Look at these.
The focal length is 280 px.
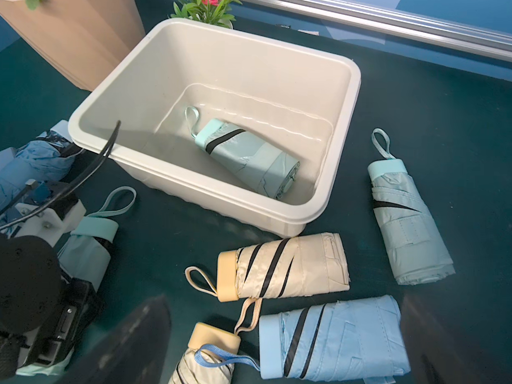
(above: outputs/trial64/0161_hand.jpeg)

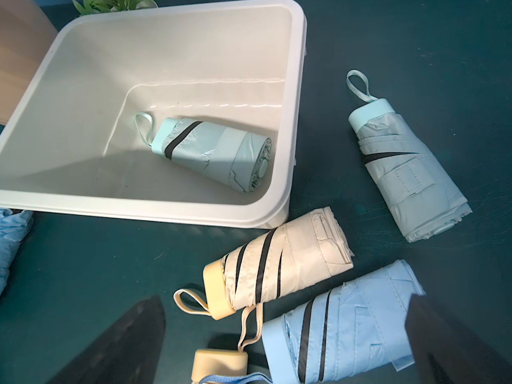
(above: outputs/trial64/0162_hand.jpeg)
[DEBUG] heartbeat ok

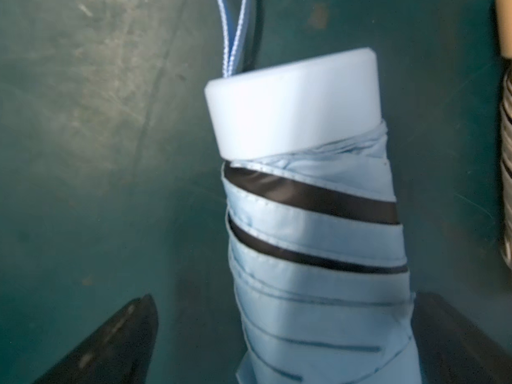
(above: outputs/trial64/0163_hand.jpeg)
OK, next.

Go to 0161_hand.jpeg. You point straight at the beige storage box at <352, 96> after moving 9 centimeters to the right and 0 centimeters up.
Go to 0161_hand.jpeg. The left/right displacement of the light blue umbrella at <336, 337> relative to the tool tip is 6 centimeters to the right.
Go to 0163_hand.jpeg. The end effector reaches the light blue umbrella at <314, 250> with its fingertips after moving 1 centimeter to the right, 3 centimeters up and 0 centimeters forward.
